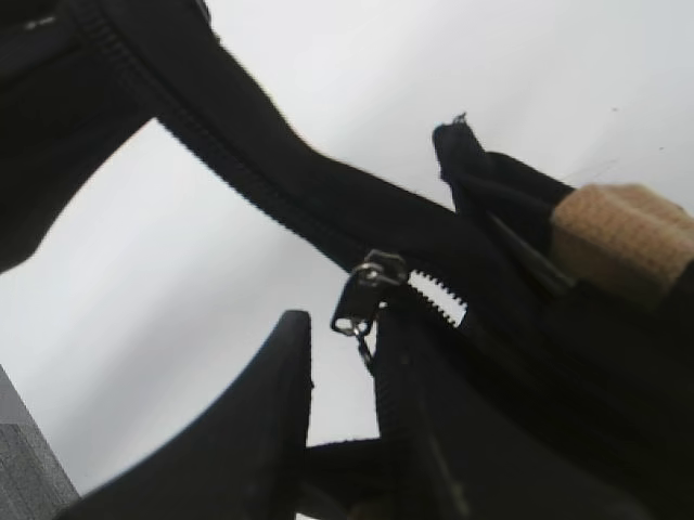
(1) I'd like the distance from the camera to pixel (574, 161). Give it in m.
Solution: 0.282 m.
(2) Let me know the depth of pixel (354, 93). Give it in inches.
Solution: 14.0 in.
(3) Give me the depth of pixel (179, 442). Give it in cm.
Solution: 7.1 cm.
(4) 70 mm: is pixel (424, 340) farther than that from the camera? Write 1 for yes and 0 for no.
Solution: 1
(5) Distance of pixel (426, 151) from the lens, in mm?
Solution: 320 mm.
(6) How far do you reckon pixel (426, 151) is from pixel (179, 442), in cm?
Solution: 27.0 cm.
